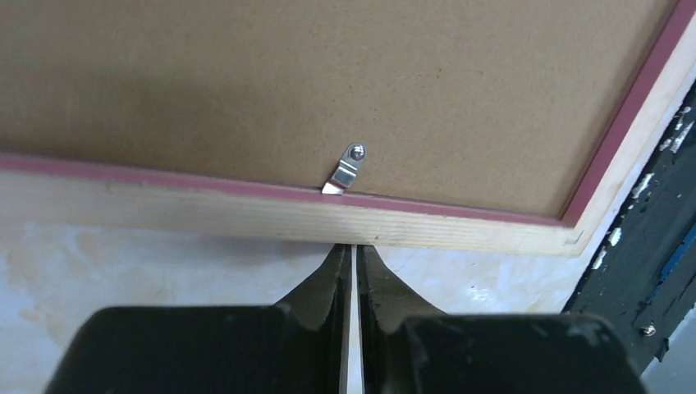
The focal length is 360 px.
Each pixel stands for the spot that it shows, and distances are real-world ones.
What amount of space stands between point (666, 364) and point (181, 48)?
0.398m

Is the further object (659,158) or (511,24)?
(659,158)

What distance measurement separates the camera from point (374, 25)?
11.5 cm

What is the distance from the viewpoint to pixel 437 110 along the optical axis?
13.5 cm

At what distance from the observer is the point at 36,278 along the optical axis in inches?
4.81

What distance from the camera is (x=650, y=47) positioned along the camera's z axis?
0.151 m

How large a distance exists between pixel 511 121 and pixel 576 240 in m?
0.083

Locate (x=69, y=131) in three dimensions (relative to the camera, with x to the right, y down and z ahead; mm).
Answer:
(-85, -20, 105)

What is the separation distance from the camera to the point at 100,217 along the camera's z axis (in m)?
0.114

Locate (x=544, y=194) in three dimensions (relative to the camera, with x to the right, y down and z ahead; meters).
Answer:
(0.092, -0.001, 0.170)

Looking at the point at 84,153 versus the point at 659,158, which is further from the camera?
the point at 659,158

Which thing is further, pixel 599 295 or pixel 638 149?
pixel 599 295

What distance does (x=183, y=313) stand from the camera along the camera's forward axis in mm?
33

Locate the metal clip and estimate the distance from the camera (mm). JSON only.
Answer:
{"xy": [350, 169], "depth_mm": 136}

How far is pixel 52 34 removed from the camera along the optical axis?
9.4 cm

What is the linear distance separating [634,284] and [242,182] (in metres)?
0.250

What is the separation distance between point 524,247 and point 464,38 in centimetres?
10.5

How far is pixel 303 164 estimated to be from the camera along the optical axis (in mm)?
130
